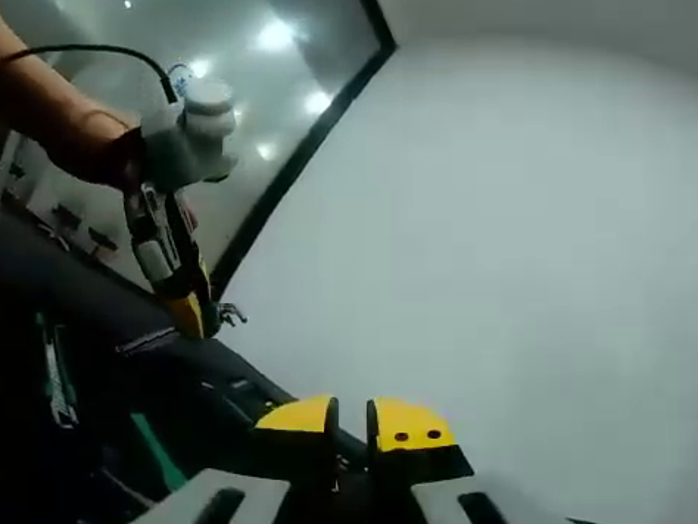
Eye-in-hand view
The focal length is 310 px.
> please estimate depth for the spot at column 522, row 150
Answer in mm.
Close to 732mm.
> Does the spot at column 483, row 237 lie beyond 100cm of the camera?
No
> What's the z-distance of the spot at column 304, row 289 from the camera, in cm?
82.5cm or so.
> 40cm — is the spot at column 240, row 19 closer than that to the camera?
No
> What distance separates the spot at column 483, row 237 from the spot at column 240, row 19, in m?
I get 0.971m.
